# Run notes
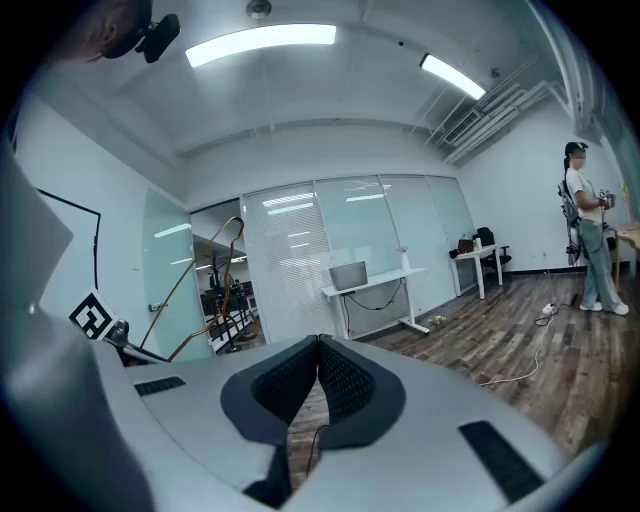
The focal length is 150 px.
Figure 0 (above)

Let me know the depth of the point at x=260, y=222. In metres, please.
About 1.97 meters.
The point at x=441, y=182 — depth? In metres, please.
About 2.43 meters.
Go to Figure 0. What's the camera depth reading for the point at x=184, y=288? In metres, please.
About 1.55 meters.
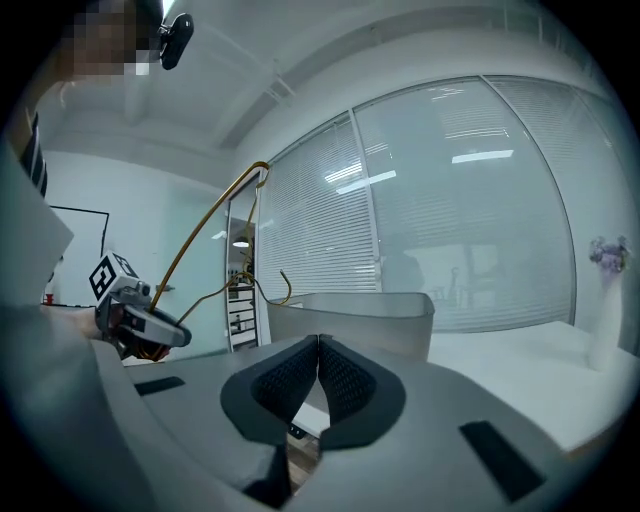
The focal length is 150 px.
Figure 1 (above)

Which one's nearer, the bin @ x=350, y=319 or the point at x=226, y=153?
The bin @ x=350, y=319.
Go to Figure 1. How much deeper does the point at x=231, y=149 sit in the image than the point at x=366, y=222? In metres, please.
About 1.29 meters.
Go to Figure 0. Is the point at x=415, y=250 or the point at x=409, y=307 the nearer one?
The point at x=409, y=307.
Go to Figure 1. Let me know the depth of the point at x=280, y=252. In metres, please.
About 1.20 meters.
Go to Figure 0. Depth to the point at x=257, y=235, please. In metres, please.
About 1.94 meters.
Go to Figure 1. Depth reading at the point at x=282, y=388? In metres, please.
About 0.07 meters.
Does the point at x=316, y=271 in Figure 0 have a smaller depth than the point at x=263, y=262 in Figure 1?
No.
